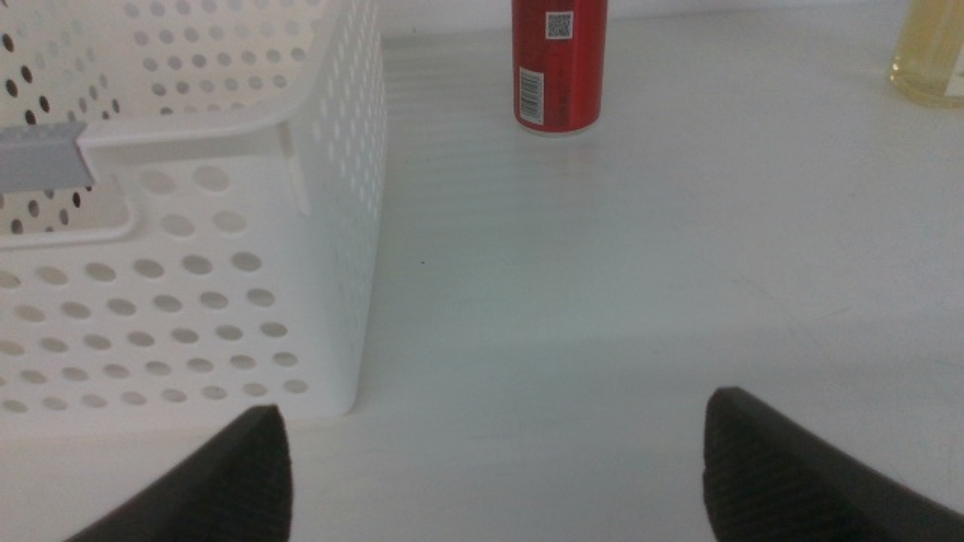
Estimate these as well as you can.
the white perforated dustbin seen at [183, 226] lateral offset = left: 9.3cm
Tool tip up/down in camera frame to the white perforated dustbin seen at [183, 226] = up
the white perforated dustbin seen at [183, 226] camera depth = 20.3cm
